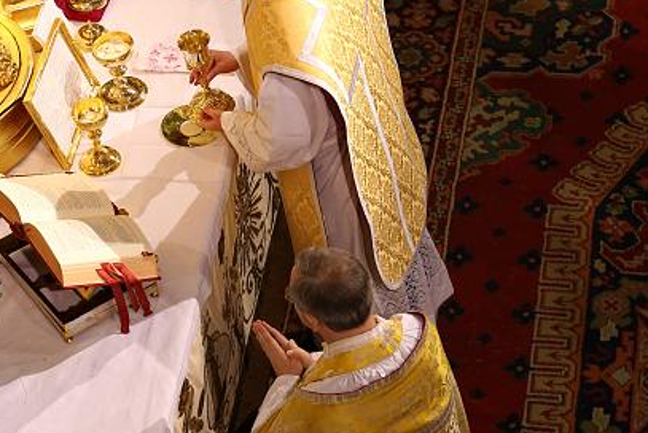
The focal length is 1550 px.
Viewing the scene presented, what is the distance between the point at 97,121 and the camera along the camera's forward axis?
447cm

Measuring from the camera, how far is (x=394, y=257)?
4.68m

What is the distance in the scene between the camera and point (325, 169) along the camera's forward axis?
4436 mm

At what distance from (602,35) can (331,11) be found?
7.88 feet

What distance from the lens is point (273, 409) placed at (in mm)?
4078

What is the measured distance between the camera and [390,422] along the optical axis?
378cm

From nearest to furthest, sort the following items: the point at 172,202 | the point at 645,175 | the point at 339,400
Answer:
the point at 339,400
the point at 172,202
the point at 645,175

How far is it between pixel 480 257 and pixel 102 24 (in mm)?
1579

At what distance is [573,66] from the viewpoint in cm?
630

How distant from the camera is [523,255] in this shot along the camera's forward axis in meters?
5.55

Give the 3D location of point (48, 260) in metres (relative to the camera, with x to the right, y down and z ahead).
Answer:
(-0.72, 0.11, 4.05)

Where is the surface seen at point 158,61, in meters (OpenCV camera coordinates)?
(-0.52, -0.49, 4.91)

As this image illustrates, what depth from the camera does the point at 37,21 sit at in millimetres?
4594

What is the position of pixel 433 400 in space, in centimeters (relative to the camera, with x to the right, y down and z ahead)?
(27, 45, 383)

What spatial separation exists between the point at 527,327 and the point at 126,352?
1731mm

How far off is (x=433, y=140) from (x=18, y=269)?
2.26 m

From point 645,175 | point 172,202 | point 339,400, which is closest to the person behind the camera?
point 339,400

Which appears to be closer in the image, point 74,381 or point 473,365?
point 74,381

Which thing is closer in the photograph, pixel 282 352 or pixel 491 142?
pixel 282 352

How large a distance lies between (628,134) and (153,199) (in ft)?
7.46

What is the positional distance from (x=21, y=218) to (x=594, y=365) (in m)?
2.07

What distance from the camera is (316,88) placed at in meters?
4.24
